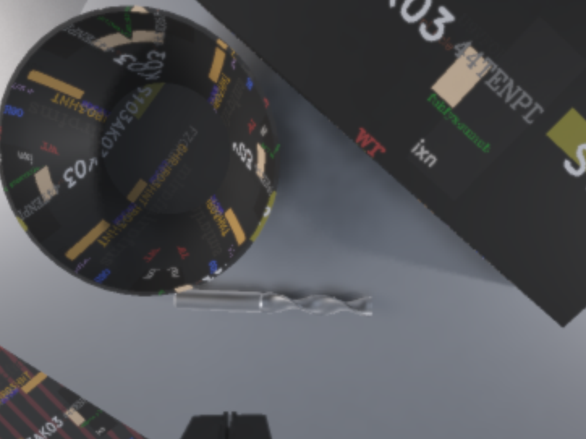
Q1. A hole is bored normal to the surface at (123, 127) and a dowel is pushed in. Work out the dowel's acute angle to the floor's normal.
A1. about 0 degrees

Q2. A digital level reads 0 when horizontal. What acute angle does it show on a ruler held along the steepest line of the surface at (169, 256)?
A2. about 59 degrees

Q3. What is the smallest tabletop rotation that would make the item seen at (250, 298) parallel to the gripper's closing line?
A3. about 2 degrees

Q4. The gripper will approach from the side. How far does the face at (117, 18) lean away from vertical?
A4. about 23 degrees

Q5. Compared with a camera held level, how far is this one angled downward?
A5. about 77 degrees

